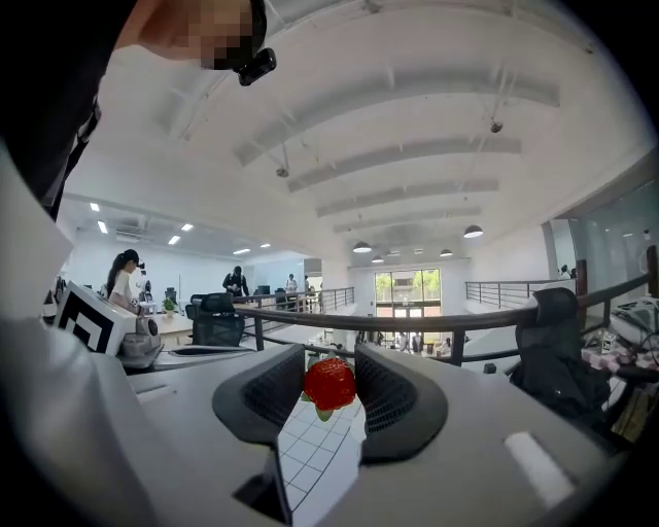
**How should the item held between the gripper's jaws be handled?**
Gently, without squeezing hard.

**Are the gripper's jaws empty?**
No, they are holding something.

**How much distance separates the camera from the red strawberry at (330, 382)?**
0.3 ft

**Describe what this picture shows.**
A wide-angle view from a gripper shows its dark jaws holding a red strawberry in a bright, white open office with railings, office chairs and several people in the background.

